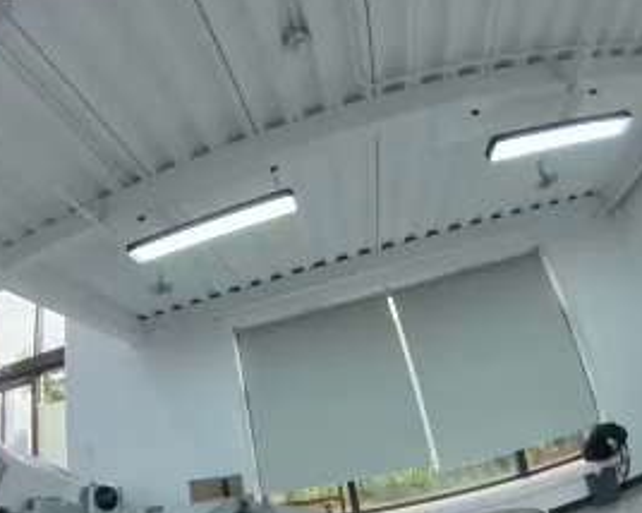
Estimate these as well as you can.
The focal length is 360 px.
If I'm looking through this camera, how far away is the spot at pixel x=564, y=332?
~141.1 in

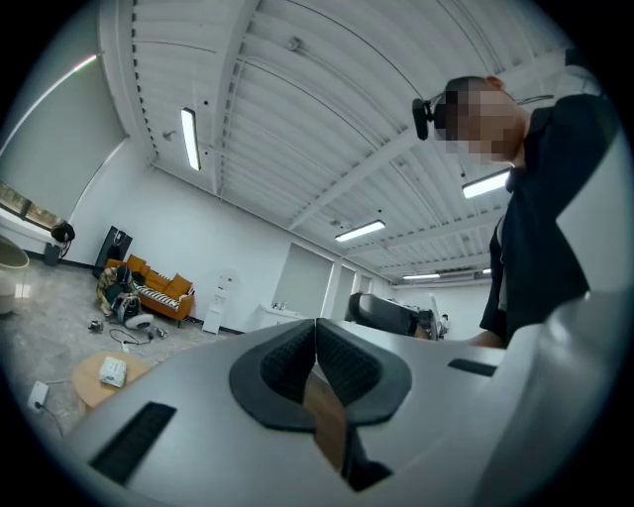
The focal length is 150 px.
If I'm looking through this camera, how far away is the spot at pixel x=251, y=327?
~123.4 in

